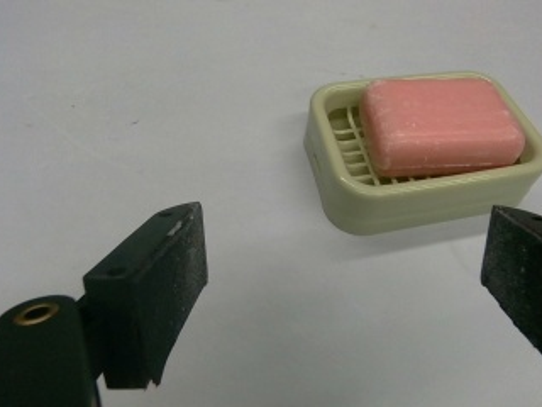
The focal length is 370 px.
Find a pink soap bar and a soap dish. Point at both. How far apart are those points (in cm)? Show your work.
Pink soap bar: at (441, 126), depth ≈ 18.2 cm
Soap dish: at (375, 204), depth ≈ 17.7 cm
Gap across the image ≈ 5.1 cm
Depth gap = 18.2 − 17.7 = 0.5 cm
Distance = √(gap across the image² + depth gap²) = √(5.1² + 0.5²) = 5.1 cm
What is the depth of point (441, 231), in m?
0.202
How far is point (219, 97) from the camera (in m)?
0.248
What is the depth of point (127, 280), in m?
0.064
